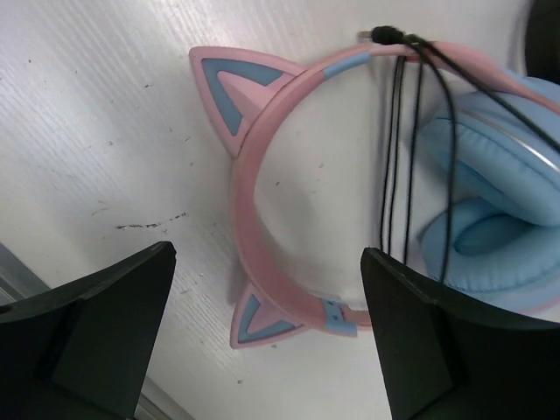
(1) Which sits further from the lens, the point at <122, 107> or the point at <282, 184>?
Solution: The point at <282, 184>
(2) If you stretched a string from the table @ <97, 97> straight to the headphones @ <249, 188>, how long would it be, in cm?
Solution: 9 cm
(3) Find the depth of the headphones @ <249, 188>. Report lengths in cm.
Solution: 19 cm
